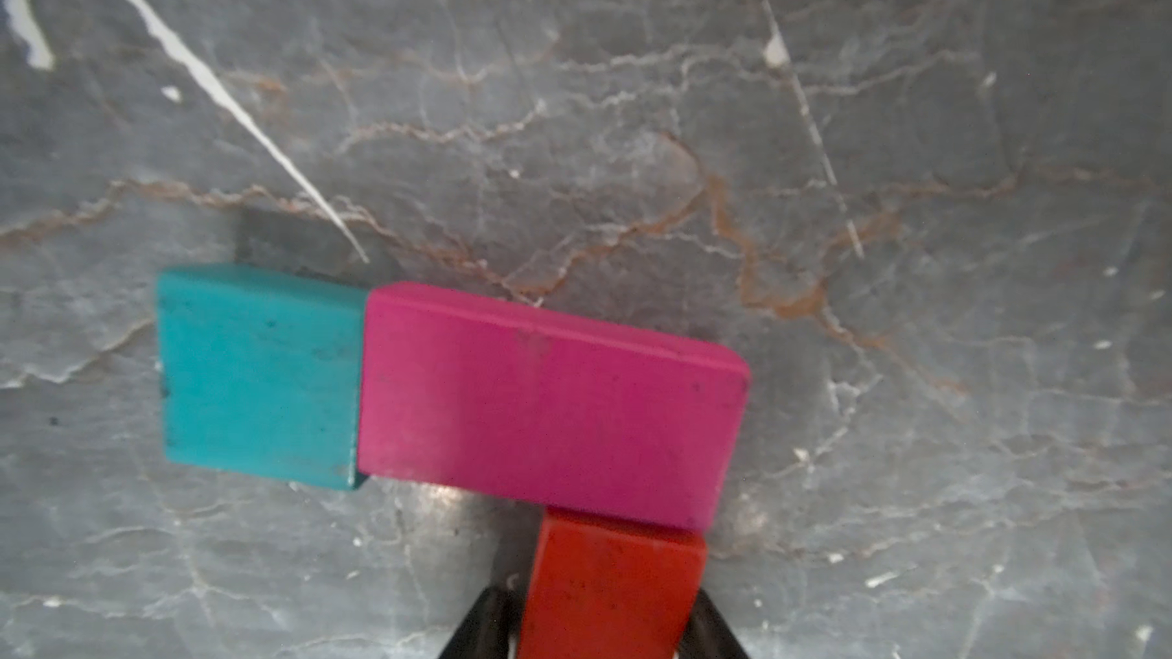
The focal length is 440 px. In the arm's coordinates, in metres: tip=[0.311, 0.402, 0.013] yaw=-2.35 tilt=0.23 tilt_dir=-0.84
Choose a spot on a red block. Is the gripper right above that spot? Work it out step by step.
Red block: pixel (606, 614)
Where the gripper would land: (606, 606)
Gap right in the picture ≈ 0.000 m
Gap up in the picture ≈ 0.011 m
Picture right, in the arm's axes = (cos(yaw), sin(yaw)) = (cos(-2.35), sin(-2.35)) = (-0.703, -0.711)
Picture up, in the arm's axes = (-sin(yaw), cos(yaw)) = (0.711, -0.703)
Move = gap right * picture right + gap up * picture up = 0.000 * (-0.703, -0.711) + 0.011 * (0.711, -0.703) = (0.008, -0.008) m
New position = tip + move = (0.311, 0.402) + (0.008, -0.008) = (0.319, 0.394) m
Length of the move = sqrt(0.008^2 + (-0.008)^2) = 0.011 m
Lined up (within 0.02 m)? 0.011 < 0.02, so yes
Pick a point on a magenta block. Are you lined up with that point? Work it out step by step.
Magenta block: pixel (546, 404)
Where the gripper would land: (606, 606)
Gap right in the picture ≈ -0.010 m
Gap up in the picture ≈ 0.048 m
Picture right, in the arm's axes = (cos(yaw), sin(yaw)) = (cos(-2.35), sin(-2.35)) = (-0.703, -0.711)
Picture up, in the arm's axes = (-sin(yaw), cos(yaw)) = (0.711, -0.703)
Move = gap right * picture right + gap up * picture up = -0.010 * (-0.703, -0.711) + 0.048 * (0.711, -0.703) = (0.041, -0.027) m
New position = tip + move = (0.311, 0.402) + (0.041, -0.027) = (0.352, 0.375) m
Length of the move = sqrt(0.041^2 + (-0.027)^2) = 0.049 m
Lined up (within 0.02 m)? 0.049 >= 0.02, so no
